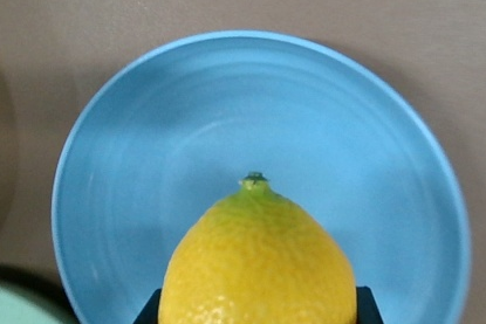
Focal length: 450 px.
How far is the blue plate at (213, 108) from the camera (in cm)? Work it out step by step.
Actual span ≈ 19.1 cm
Edges: (55, 179), (460, 194)
Span in pixels = √((460 − 55)² + (194 − 179)²) = 405 px
Distance = focal length × actual span / span in pixels = 450 × 19.1 / 405 = 21.2 cm
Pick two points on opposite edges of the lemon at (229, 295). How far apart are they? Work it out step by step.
Actual span ≈ 5.5 cm
Edges: (162, 295), (355, 295)
Span in pixels = 355 − 162 = 193 px
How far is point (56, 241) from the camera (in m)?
0.23
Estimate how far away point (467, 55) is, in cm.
20.3
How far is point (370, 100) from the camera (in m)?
0.20
